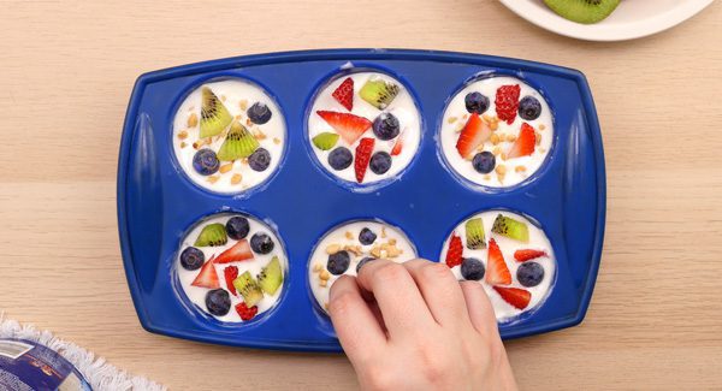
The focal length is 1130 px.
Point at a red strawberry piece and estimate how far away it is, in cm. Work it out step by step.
Pixel: (345, 124)
Edges: (317, 113), (365, 131)
Span in pixels = √((365 - 317)² + (131 - 113)²) = 51 px
True span ≈ 3.1 cm
Distance = focal length · true span / span in pixels = 1130 · 3.1 / 51 = 68.7 cm
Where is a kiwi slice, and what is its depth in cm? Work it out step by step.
Pixel: (213, 114)
Edges: (207, 87), (215, 135)
Span in pixels = √((215 - 207)² + (135 - 87)²) = 49 px
True span ≈ 3.0 cm
Distance = focal length · true span / span in pixels = 1130 · 3.0 / 49 = 69.2 cm
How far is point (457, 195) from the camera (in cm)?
68.3
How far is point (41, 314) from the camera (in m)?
0.703
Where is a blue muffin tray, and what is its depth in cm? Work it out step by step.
Pixel: (335, 201)
Edges: (118, 205), (602, 172)
Span in pixels = √((602 - 118)² + (205 - 172)²) = 485 px
True span ≈ 29.3 cm
Distance = focal length · true span / span in pixels = 1130 · 29.3 / 485 = 68.3 cm
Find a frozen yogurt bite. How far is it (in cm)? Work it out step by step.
Pixel: (503, 260)
Edges: (460, 224), (545, 296)
Span in pixels = √((545 - 460)² + (296 - 224)²) = 111 px
True span ≈ 6.9 cm
Distance = focal length · true span / span in pixels = 1130 · 6.9 / 111 = 70.2 cm
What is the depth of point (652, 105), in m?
0.709
